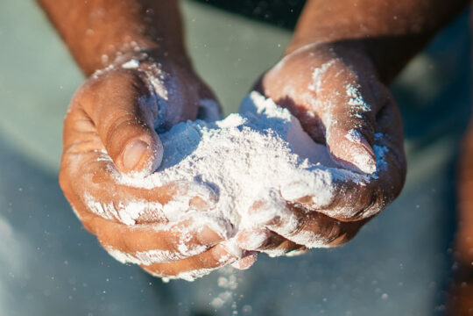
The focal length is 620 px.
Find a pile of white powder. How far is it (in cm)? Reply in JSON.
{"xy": [244, 166], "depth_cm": 34.4}
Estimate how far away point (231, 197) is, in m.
0.336
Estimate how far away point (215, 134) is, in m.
0.363
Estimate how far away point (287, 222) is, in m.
0.332
